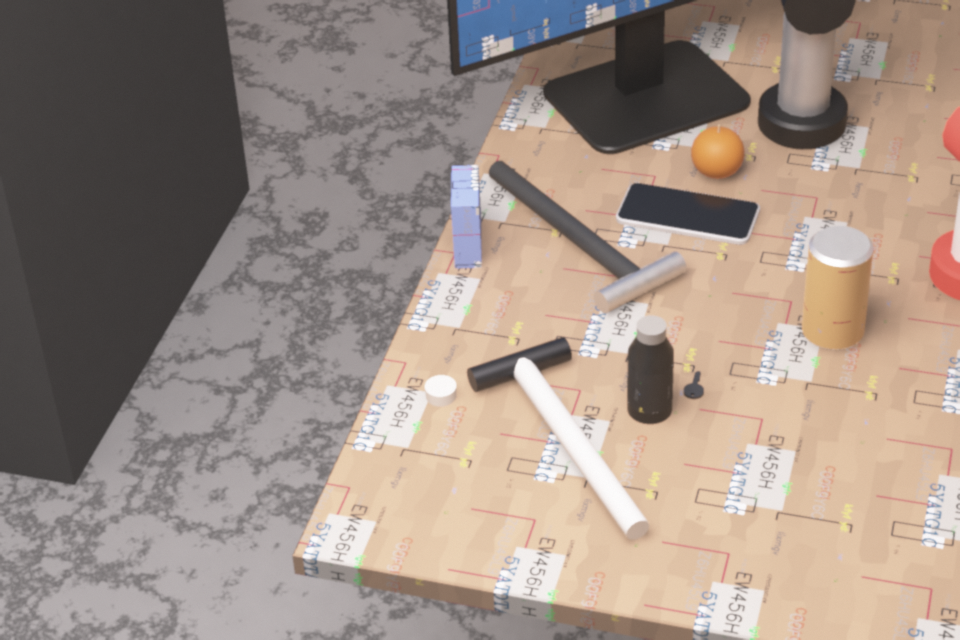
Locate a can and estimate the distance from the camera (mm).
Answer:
(837, 287), 2090 mm

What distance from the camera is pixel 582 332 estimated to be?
2.188 m

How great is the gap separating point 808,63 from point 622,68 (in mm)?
241

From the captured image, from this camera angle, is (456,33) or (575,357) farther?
(456,33)

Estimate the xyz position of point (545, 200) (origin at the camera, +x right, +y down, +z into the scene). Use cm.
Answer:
(7.5, -13.7, 232.6)

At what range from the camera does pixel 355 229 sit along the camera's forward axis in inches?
150.02

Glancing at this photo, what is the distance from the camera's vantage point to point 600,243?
2.262 meters

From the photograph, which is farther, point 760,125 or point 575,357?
point 760,125

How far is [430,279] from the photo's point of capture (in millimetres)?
2266

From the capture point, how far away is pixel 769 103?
2438 millimetres

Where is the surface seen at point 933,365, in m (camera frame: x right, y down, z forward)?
(0.475, 0.048, 2.127)

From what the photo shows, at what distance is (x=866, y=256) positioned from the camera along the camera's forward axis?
207.8 cm

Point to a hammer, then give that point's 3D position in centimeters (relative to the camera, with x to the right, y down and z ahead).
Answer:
(561,423), at (8.2, 10.4, 204.7)

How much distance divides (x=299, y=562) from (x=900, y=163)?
902 millimetres

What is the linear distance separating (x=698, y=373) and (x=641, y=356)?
125 millimetres

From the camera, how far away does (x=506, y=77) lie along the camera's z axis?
13.699 feet

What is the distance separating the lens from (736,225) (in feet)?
7.563

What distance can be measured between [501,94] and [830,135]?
1.772 meters

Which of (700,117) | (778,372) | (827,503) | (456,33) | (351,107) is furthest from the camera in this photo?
(351,107)
